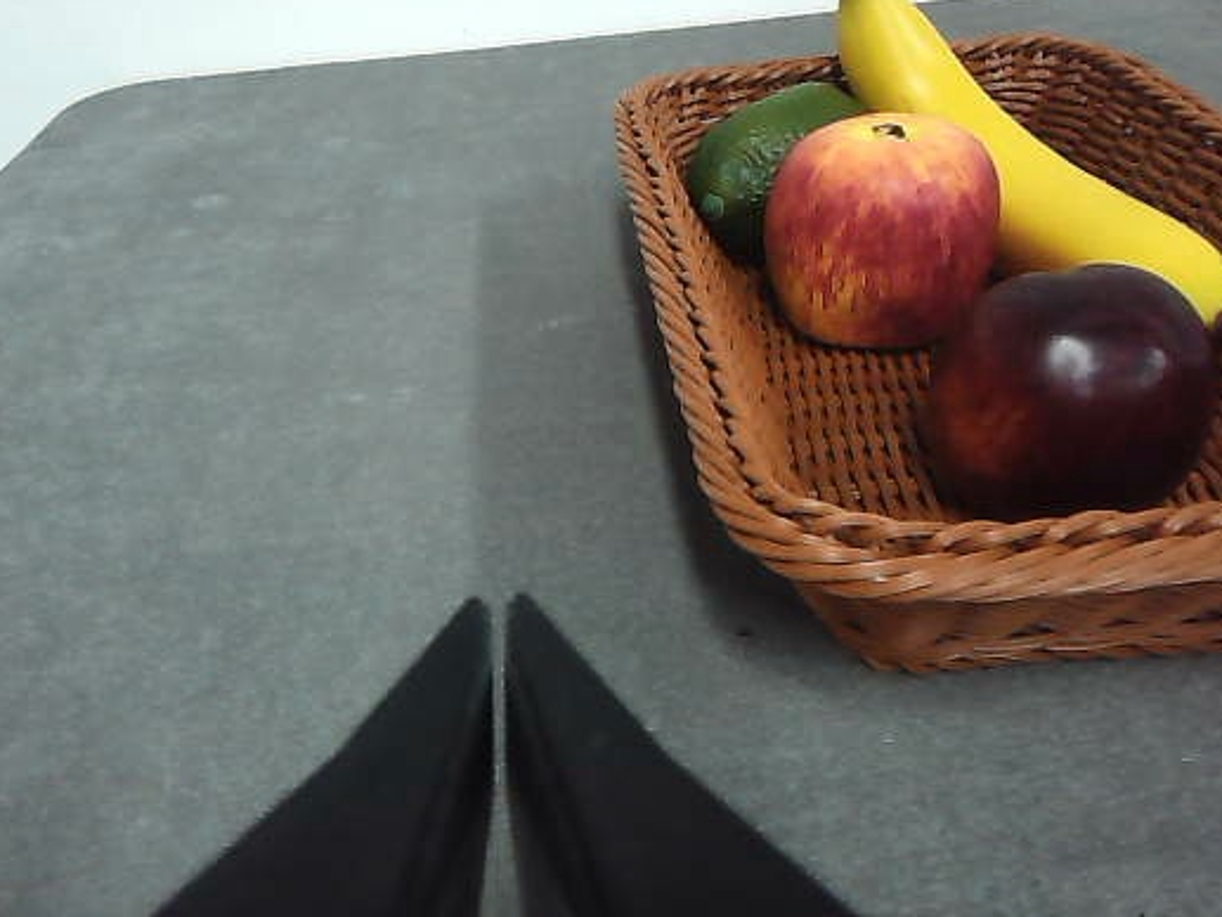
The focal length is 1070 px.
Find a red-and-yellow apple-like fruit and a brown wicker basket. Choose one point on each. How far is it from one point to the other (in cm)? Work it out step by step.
Red-and-yellow apple-like fruit: at (885, 204), depth ≈ 31.1 cm
Brown wicker basket: at (800, 426), depth ≈ 31.9 cm
Gap in the image plane ≈ 6.8 cm
Depth gap = 31.9 − 31.1 = 0.8 cm
Straight-line distance = √(gap in the image plane² + depth gap²) = √(6.8² + 0.8²) = 6.8 cm
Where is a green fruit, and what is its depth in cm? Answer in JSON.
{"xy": [731, 173], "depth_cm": 37.6}
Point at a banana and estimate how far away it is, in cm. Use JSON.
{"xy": [1067, 216], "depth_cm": 33.7}
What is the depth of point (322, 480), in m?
0.337
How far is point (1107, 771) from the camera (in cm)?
22.9
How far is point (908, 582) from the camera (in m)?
0.203
